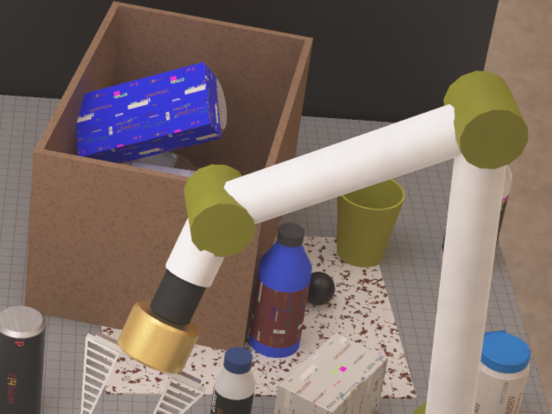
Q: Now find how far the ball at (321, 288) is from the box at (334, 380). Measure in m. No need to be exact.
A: 0.2 metres
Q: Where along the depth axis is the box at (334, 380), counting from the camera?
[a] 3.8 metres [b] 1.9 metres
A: [b]
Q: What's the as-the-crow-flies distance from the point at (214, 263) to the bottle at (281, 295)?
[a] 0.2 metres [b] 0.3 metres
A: [b]
